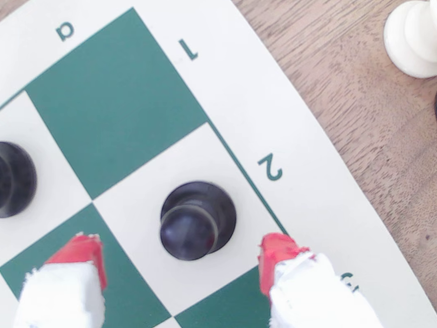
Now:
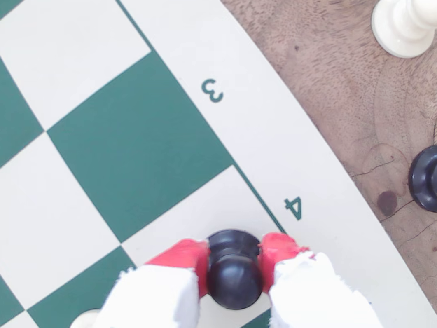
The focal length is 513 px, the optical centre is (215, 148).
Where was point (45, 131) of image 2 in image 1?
[173, 317]
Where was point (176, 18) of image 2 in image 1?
[316, 209]
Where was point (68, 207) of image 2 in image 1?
out of view
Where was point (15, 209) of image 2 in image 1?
out of view
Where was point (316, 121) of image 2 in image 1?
[434, 304]
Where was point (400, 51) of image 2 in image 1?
out of view
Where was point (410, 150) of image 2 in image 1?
out of view
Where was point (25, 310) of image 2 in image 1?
out of view
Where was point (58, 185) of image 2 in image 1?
out of view
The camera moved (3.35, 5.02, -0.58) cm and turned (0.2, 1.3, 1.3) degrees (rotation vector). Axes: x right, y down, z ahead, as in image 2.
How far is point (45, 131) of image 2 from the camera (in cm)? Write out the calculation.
In image 1: (173, 317)
Lens distortion: too large to triangulate
Depth by eye ≈ 13.3 cm
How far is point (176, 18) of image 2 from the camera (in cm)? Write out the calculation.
In image 1: (316, 209)
Lens distortion: too large to triangulate
Depth by eye ≈ 13.3 cm
